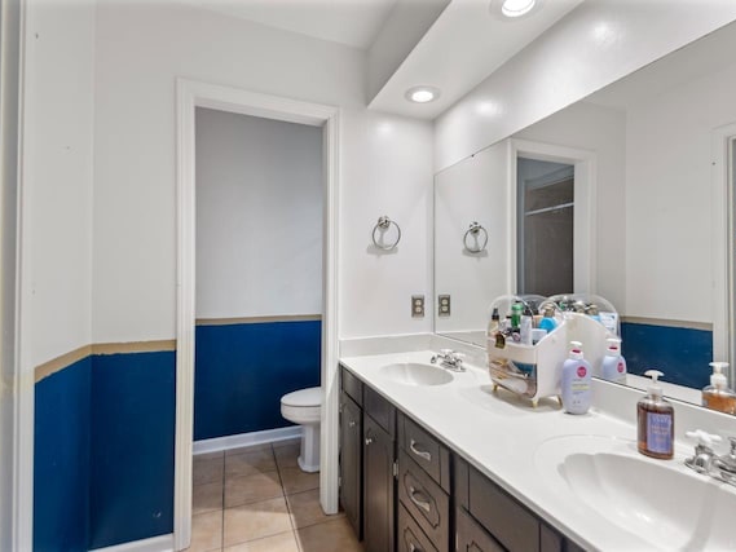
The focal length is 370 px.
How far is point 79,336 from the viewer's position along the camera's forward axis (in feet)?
4.78

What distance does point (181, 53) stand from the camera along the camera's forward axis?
5.62 ft

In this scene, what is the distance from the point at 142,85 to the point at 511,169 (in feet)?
5.38

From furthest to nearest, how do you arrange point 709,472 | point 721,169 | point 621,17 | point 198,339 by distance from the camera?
point 198,339
point 621,17
point 721,169
point 709,472

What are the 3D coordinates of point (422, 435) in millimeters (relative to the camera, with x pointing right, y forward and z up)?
(164, 1121, -478)

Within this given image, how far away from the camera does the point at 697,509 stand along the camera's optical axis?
2.42 ft

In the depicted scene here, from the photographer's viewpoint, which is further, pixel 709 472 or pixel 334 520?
pixel 334 520

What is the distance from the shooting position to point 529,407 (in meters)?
1.19

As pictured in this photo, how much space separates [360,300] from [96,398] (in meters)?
1.23

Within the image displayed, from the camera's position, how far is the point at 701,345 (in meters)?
0.96

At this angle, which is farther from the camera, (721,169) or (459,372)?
(459,372)

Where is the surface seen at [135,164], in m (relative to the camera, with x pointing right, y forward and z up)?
(-0.99, 1.63, 0.48)

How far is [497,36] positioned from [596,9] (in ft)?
1.12

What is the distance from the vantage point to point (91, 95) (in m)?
1.55

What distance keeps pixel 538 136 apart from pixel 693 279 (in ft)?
2.52

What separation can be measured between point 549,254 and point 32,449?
1795 millimetres

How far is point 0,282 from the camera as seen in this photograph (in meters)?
0.98

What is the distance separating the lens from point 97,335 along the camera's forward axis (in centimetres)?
159

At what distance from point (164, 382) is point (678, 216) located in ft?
6.51

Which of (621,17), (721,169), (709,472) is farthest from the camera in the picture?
(621,17)

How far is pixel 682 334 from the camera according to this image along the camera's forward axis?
1009 mm

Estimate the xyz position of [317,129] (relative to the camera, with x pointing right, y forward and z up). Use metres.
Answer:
(-0.38, 2.88, 1.12)

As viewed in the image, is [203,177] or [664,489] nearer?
[664,489]
